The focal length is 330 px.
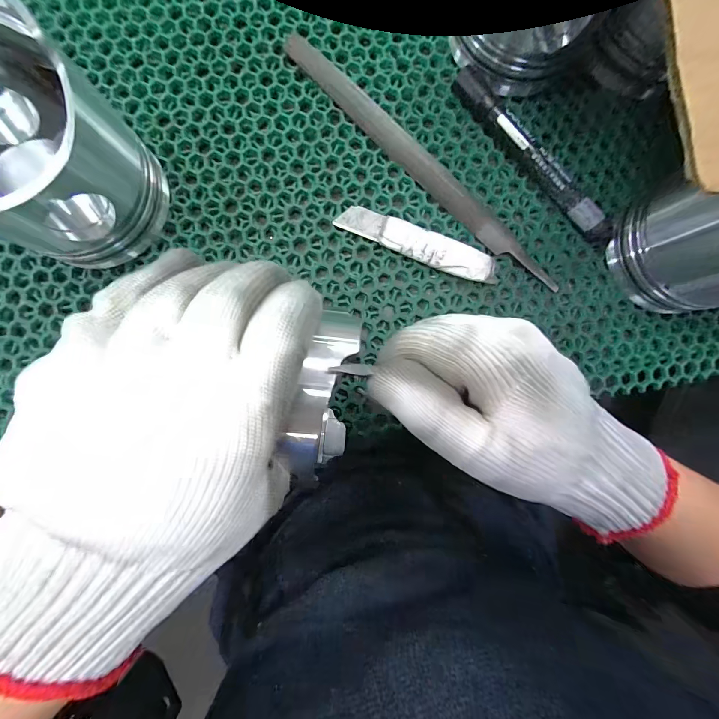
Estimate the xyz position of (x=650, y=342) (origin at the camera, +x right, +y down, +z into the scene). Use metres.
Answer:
(0.205, -0.012, 0.231)

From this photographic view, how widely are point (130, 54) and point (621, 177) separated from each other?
0.345 metres

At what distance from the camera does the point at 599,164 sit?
23.3cm

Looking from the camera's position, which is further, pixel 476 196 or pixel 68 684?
pixel 476 196

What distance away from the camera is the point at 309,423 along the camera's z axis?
128 mm

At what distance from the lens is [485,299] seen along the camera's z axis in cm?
22.8

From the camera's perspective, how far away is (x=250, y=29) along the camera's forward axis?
8.67 inches

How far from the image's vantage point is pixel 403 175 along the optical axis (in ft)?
0.736

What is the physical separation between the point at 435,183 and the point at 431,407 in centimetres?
17.2

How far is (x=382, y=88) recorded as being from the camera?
22.4 cm

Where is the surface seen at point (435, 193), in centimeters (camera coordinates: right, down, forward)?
(5.2, -11.4, 22.5)

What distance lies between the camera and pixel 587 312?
22.9 centimetres

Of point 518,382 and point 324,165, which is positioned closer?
point 518,382

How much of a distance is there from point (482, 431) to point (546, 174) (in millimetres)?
191

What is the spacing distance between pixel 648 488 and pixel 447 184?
0.204 meters

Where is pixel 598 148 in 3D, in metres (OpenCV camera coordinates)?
(0.170, -0.150, 0.232)

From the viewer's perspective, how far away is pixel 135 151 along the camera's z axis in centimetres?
17.9

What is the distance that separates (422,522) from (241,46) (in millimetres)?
385

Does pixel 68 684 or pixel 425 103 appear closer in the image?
pixel 68 684

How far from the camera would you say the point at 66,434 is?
3.87 inches

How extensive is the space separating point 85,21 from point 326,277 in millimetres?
228
